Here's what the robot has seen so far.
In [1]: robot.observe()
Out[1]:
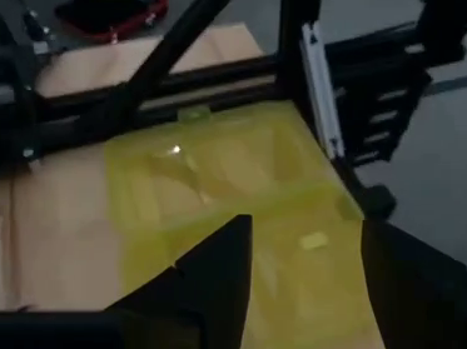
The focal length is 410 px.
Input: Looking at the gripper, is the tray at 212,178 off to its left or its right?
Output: left
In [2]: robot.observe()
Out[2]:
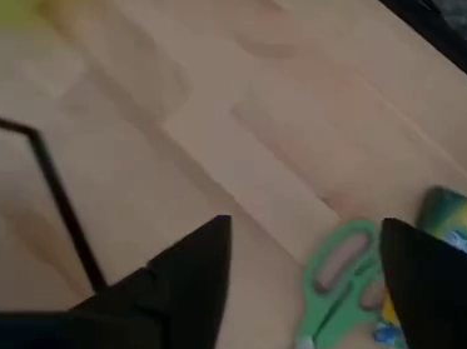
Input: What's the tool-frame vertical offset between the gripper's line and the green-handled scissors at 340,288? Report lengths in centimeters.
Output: 12.7 cm down
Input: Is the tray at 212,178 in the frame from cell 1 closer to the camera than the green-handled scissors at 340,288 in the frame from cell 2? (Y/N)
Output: N
